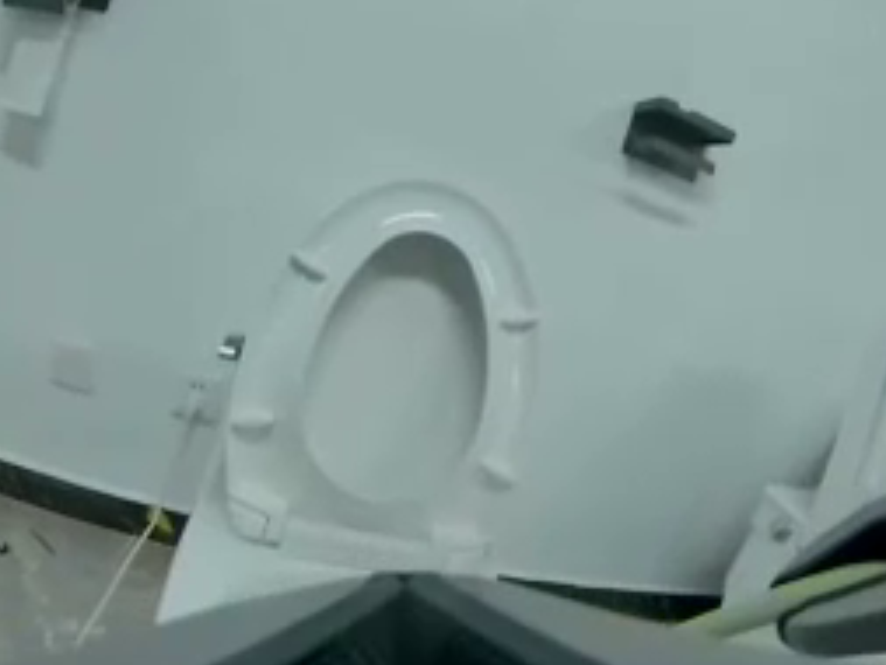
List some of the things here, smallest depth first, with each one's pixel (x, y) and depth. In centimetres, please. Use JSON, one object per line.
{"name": "black toilet paper holder", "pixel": [670, 138], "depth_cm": 88.7}
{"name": "white wall outlet", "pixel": [71, 365], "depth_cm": 92.1}
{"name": "white wall outlet", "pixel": [197, 400], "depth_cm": 95.3}

